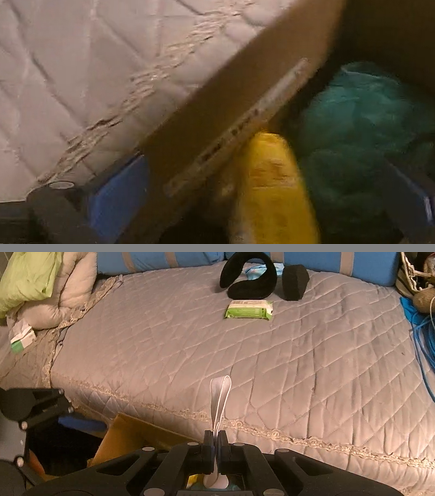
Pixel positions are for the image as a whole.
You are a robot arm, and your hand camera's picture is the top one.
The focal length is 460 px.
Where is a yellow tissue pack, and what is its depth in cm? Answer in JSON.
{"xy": [274, 218], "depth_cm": 27.2}
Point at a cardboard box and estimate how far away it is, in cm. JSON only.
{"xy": [396, 7], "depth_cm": 30.2}
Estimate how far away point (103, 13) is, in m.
0.299
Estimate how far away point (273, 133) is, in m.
0.317
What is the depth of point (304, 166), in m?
0.295
